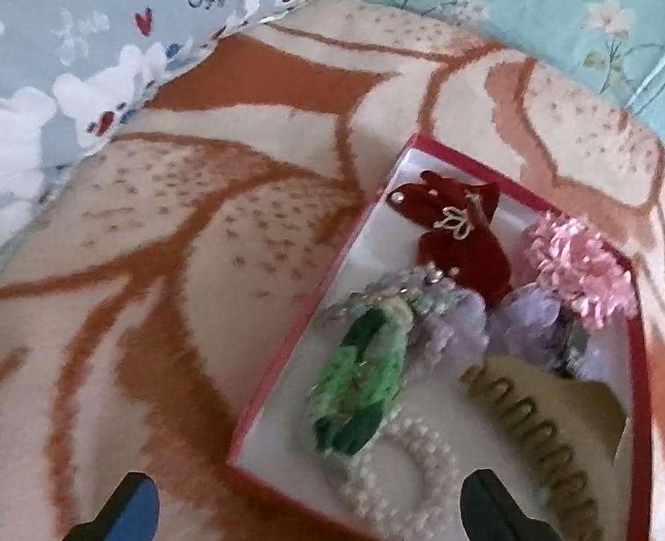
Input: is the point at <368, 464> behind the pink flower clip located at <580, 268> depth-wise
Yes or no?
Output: No
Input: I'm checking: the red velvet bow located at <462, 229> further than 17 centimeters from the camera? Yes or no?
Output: Yes
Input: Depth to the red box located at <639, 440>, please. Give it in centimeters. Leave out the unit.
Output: 21.4
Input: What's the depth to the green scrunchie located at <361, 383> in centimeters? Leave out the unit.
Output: 18.7
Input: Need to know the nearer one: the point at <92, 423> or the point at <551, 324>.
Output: point at <92, 423>
